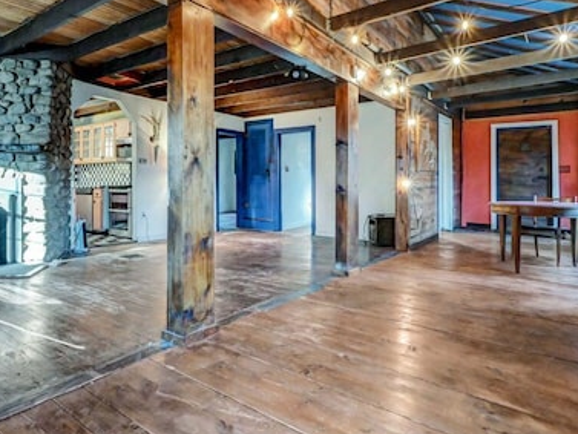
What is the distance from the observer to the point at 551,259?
5.67 meters

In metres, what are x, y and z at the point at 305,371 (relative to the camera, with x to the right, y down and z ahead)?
(0.07, 0.81, 2.26)

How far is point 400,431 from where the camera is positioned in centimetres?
179

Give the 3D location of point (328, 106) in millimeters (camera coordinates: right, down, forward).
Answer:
(715, -2146, 7637)

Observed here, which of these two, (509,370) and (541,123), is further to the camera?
(541,123)

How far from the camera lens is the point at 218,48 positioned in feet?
15.7

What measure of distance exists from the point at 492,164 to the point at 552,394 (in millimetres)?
7485

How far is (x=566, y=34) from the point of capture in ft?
14.5

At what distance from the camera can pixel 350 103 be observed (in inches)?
173

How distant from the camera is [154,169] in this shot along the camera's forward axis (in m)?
6.78

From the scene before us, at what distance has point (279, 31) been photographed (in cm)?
313

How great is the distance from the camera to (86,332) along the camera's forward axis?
2687mm

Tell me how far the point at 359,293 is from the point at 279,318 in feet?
3.41

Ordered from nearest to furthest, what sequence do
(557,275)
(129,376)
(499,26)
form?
(129,376), (499,26), (557,275)

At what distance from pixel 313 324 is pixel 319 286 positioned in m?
1.06

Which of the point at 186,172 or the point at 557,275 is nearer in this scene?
the point at 186,172

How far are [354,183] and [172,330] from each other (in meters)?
2.74

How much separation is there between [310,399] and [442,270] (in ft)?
11.1

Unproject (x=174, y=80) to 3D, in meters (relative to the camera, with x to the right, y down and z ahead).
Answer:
(-0.72, -0.85, 2.33)

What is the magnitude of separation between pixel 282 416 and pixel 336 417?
0.23 metres

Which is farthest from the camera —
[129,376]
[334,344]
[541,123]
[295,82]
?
[541,123]

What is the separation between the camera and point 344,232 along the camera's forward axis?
14.8 feet
